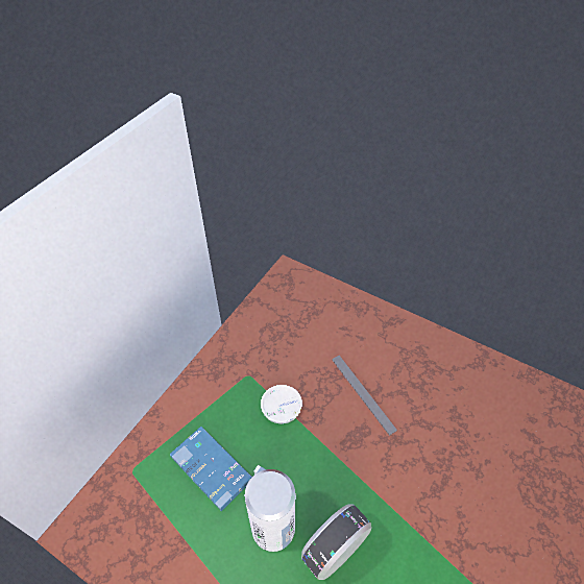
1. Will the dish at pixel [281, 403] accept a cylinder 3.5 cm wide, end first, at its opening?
yes
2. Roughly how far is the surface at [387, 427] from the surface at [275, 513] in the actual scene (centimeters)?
25.1 cm
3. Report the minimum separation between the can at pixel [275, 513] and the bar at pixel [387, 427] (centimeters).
17.3 cm
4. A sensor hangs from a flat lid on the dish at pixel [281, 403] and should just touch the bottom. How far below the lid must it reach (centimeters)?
0.9 cm
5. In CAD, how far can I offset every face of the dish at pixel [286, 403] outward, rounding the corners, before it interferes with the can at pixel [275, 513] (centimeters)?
11.0 cm
